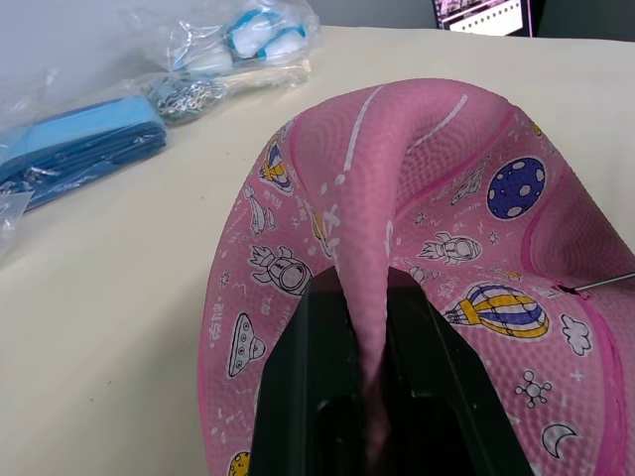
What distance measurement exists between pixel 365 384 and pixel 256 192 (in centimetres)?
7.9

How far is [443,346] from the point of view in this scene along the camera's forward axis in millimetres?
63

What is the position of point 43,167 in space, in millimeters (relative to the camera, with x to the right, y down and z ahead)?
(-276, -73, 384)

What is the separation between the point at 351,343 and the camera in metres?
0.061

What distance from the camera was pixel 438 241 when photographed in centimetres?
13.1

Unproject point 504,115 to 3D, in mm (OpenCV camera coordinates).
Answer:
(58, -39, 121)

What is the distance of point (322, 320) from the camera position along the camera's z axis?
65 mm

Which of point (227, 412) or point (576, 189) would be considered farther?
point (576, 189)

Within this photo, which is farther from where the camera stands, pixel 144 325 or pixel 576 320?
pixel 144 325

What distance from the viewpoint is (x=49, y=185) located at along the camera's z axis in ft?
1.281

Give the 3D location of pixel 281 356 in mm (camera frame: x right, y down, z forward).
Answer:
(-6, 19, 63)

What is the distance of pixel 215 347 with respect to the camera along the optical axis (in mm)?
119

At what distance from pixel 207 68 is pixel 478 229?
1.704 ft

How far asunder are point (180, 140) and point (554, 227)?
1.365 ft

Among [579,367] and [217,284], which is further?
[217,284]

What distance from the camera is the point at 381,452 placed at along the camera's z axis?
63 millimetres

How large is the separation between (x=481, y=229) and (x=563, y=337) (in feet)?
0.158

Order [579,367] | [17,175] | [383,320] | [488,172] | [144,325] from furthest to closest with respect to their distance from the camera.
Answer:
1. [17,175]
2. [144,325]
3. [488,172]
4. [579,367]
5. [383,320]

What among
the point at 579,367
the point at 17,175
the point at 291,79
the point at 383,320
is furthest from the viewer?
the point at 291,79

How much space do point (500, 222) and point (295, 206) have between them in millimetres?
73

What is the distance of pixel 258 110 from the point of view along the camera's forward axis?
0.472 m

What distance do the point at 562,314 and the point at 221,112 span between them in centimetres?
46.7

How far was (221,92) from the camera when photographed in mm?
502
